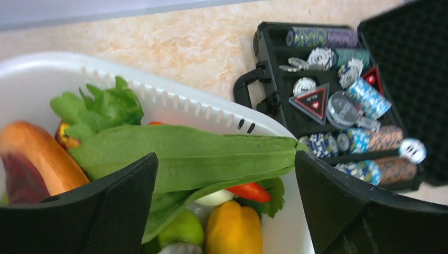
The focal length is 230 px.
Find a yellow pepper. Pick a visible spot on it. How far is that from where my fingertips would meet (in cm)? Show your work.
Where the fingertips would meet: pixel (227, 156), depth ≈ 14.9 cm
Yellow pepper: pixel (234, 235), depth ≈ 25.9 cm
Ahead = object depth − fingertip depth = 25.9 − 14.9 = 11.0 cm
Right of the fingertips ≈ 0.7 cm
Down from the fingertips ≈ 10.4 cm
Straight-line distance = √(ahead² + right² + down²) = √(11.0² + 0.7² + 10.4²) = 15.2 cm
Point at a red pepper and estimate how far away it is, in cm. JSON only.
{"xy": [251, 191], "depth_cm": 27.4}
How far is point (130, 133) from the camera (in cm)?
21.8
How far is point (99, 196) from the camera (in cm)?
8.0
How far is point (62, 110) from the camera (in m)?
0.227
